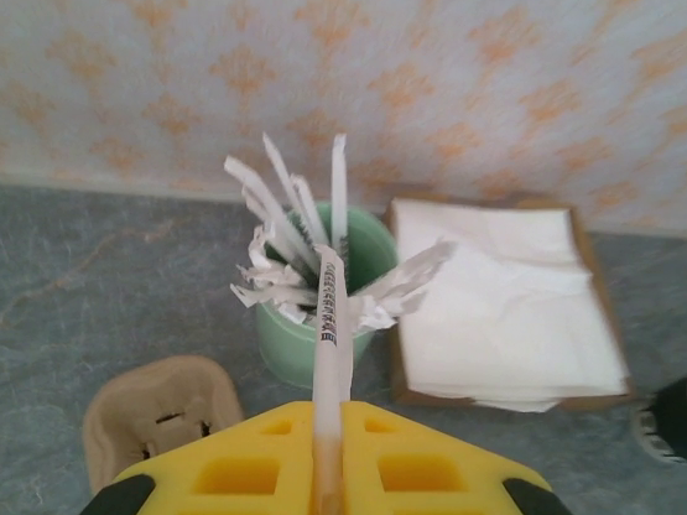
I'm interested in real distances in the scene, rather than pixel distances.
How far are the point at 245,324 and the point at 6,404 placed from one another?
0.219m

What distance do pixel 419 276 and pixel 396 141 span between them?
243 mm

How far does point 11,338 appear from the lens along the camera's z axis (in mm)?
441

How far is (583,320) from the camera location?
1.582 feet

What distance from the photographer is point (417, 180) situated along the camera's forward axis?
55.9cm

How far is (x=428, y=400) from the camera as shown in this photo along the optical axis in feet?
1.428

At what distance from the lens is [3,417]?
0.409m

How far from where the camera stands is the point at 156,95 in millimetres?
446

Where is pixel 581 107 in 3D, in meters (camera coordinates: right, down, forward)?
(0.225, -0.143, 0.466)

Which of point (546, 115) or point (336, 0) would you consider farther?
point (546, 115)

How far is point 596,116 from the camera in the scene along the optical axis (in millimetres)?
476

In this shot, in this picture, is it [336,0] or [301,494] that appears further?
[336,0]

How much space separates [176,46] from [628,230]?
0.557 meters

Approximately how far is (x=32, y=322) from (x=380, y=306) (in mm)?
366

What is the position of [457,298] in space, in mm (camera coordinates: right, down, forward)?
(109, 40, 476)

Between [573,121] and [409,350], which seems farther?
[573,121]

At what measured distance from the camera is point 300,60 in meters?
0.415

